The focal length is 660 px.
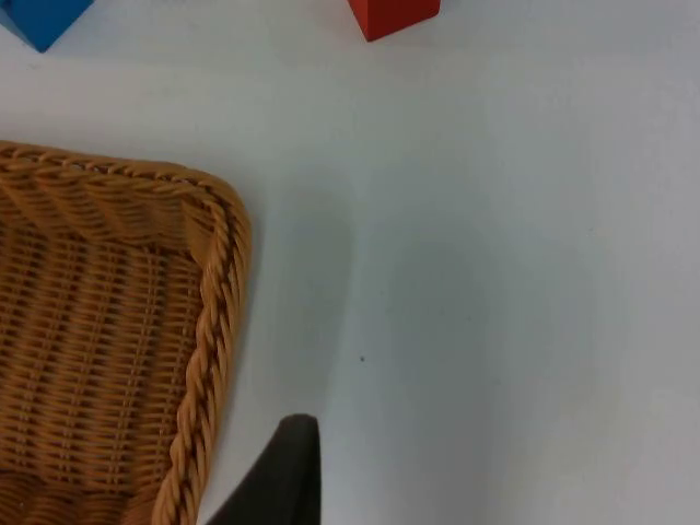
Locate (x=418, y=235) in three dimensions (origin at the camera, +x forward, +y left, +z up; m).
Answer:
(0.383, -0.040, 0.026)

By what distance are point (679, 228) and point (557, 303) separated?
0.278 ft

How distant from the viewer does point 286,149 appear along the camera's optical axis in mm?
397

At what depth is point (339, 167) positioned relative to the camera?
0.394m

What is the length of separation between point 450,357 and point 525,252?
7.5 centimetres

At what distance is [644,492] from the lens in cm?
34.8

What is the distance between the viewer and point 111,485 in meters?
0.338

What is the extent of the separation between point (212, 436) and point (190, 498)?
0.089 ft

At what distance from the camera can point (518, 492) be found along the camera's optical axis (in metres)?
0.348

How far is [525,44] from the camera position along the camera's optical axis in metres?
0.414

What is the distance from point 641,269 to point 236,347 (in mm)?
230

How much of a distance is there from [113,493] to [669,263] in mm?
323

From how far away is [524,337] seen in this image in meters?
0.368

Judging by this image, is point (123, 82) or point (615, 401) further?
point (123, 82)

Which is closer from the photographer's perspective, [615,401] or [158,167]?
[158,167]

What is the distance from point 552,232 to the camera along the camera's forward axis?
38.3 centimetres

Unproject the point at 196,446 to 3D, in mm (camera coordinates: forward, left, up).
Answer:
(298, 68, -74)

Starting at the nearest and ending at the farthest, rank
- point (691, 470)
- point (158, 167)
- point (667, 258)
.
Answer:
point (158, 167) < point (691, 470) < point (667, 258)

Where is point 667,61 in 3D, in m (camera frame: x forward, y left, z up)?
(0.410, -0.194, 0.134)

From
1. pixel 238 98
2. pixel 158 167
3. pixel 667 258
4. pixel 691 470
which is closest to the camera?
pixel 158 167

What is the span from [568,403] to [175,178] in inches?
9.21

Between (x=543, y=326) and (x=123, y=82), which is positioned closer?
(x=543, y=326)

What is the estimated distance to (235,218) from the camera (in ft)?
1.051
